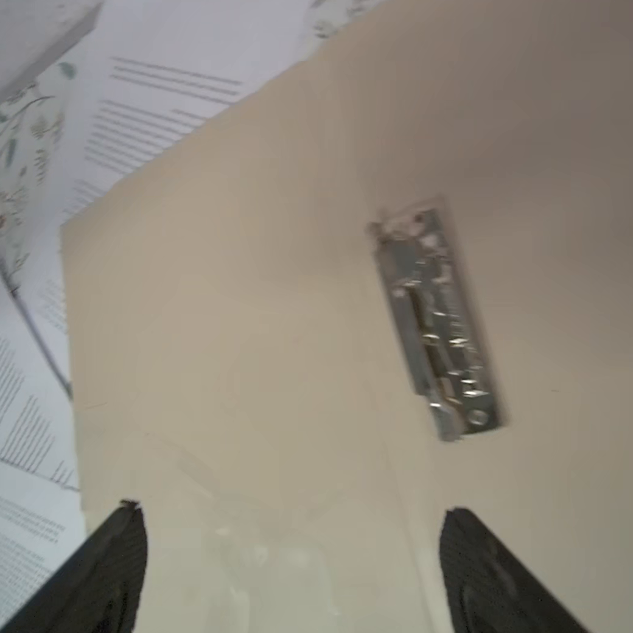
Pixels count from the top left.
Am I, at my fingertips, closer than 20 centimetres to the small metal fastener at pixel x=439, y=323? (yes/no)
yes
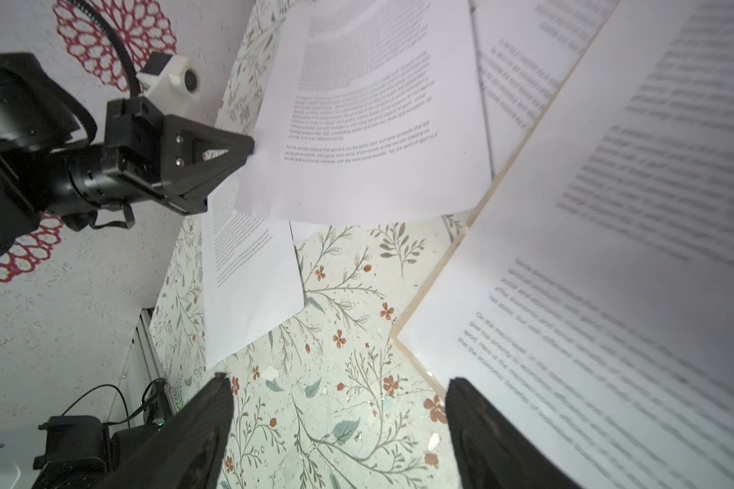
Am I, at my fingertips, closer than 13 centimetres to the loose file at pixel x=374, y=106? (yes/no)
no
